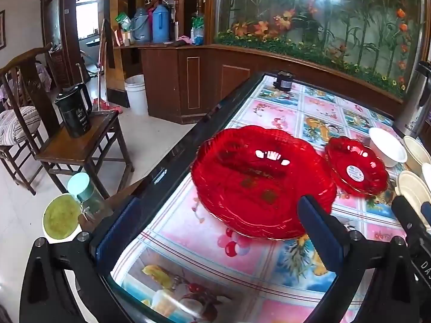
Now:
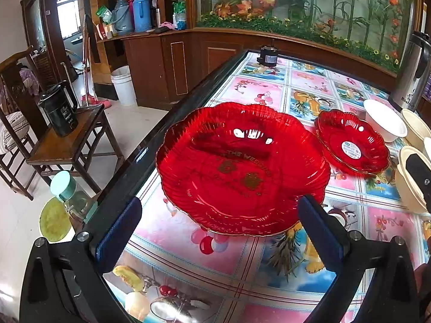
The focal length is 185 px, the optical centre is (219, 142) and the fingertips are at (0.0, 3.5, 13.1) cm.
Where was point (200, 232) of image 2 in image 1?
[226, 237]
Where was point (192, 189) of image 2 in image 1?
[220, 199]
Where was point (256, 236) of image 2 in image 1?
[272, 242]
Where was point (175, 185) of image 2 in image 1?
[206, 195]
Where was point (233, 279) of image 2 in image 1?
[253, 278]
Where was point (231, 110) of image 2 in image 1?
[254, 132]
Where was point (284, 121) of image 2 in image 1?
[299, 146]
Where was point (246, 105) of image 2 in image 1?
[267, 129]
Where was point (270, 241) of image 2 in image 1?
[284, 247]
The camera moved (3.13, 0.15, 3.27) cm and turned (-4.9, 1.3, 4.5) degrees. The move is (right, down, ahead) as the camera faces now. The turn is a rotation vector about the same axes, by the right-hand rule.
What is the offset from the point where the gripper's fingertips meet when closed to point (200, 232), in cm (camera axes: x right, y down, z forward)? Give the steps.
Match in image 1: (226, 237)
Lens distortion: too large to triangulate
Estimated depth ≈ 17.7 cm
Right of the camera ≈ -1.9 cm
Down from the camera ≈ 9.4 cm
From the fingertips = (right, down, depth) - fingertips = (-1.9, 9.4, 17.7) - (0.0, 3.5, 13.1) = (-1.9, 5.9, 4.6) cm
Between the fingers? no
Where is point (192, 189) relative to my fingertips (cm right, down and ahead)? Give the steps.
Match in image 1: (220, 199)
Lens distortion: small
Corrected for the turn = (220, 199) rotated by (4.9, -1.3, -4.5) degrees = (220, 182)
Disparity in x = 220 - 192 = 28 px
Pixels from centre = 220 - 219 = 1 px
Depth = (focal length * move right - pixels from centre * move ahead) / disparity = (185 * 3.13 - 1 * 3.27) / 28 = (579.05 - 3.27) / 28 = 575.78 / 28 = 20.6 cm
Right of the camera ≈ -3.0 cm
Down from the camera ≈ 5.4 cm
From the fingertips = (right, down, depth) - fingertips = (-3.0, 5.4, 20.6) - (0.0, 3.5, 13.1) = (-3.0, 1.9, 7.5) cm
Between the fingers? no
